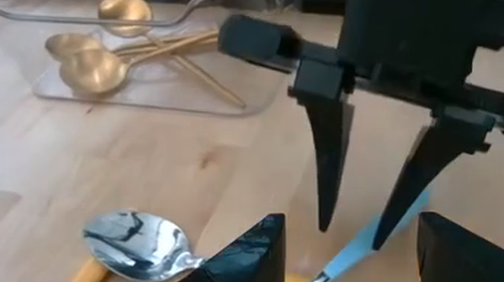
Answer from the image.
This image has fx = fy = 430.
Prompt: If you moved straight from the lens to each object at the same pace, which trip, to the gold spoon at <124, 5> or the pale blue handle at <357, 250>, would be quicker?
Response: The pale blue handle

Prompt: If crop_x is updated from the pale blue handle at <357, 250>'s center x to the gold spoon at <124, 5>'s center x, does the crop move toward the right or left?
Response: Left

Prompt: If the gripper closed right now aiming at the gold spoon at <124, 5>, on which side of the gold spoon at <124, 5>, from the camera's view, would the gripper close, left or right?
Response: Right

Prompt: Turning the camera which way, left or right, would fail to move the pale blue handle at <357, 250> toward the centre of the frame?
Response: Left

